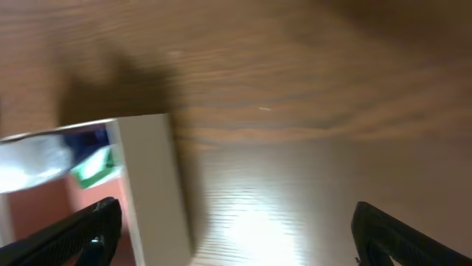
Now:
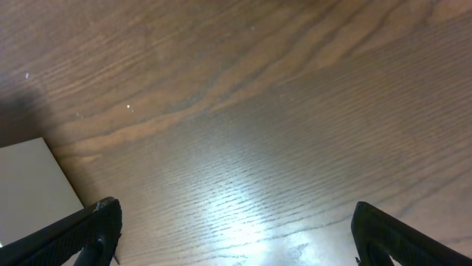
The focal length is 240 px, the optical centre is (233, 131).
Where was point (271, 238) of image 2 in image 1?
out of view
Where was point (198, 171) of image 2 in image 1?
[313, 193]
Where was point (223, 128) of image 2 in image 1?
[357, 159]
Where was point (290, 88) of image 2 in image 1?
[450, 140]
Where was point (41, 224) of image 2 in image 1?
[154, 198]
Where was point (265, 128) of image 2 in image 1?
[405, 173]
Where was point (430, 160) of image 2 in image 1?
out of view
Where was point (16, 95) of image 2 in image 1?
[156, 68]
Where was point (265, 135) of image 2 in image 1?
[401, 180]
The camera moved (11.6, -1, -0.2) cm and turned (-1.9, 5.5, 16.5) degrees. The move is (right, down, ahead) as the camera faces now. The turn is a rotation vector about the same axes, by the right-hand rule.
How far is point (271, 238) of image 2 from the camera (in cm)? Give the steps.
In image 1: out of view, so can't triangulate
Estimated depth ≈ 27.9 cm
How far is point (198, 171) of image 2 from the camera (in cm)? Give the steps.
In image 1: (313, 193)
Lens distortion: small
With the camera's turn undone = (313, 193) rotated by (1.9, -5.5, -16.5) degrees = (301, 162)
Shift in x = 301 − 198 = 103 px
Pixels from centre = 301 − 233 = 68 px
Depth = (focal length × move right − pixels from centre × move ahead) ÷ shift = (240 × 11.6 − 68 × (-0.2)) ÷ 103 = (2784 − (-13.6)) ÷ 103 = 2797.6 ÷ 103 = 27.2 cm
